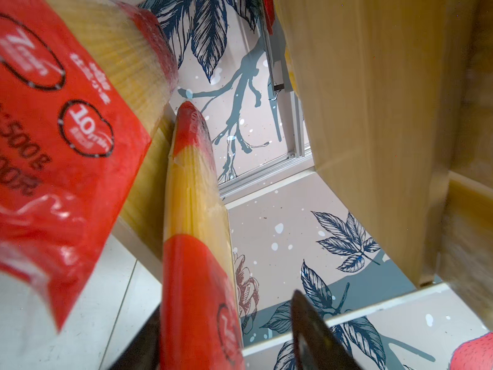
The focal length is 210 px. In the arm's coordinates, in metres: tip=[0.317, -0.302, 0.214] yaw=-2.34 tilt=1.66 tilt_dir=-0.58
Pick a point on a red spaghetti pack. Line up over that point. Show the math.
Red spaghetti pack: at (194, 272)
Where the gripper would land: (230, 301)
Gap right in the picture: about -0.021 m
Gap up in the picture: about -0.004 m
Picture right, in the arm's axes = (cos(yaw), sin(yaw)) = (cos(-2.34), sin(-2.34)) = (-0.696, -0.718)
Picture up, in the arm's axes = (-sin(yaw), cos(yaw)) = (0.718, -0.696)
Move = gap right * picture right + gap up * picture up = -0.021 * (-0.696, -0.718) + (-0.004) * (0.718, -0.696) = (0.012, 0.018) m
New position = tip + move = (0.317, -0.302) + (0.012, 0.018) = (0.329, -0.284) m
Distance to move = sqrt(0.012^2 + 0.018^2) = 0.022 m
Lined up before moving (within 0.02 m)? 0.022 >= 0.02, so no
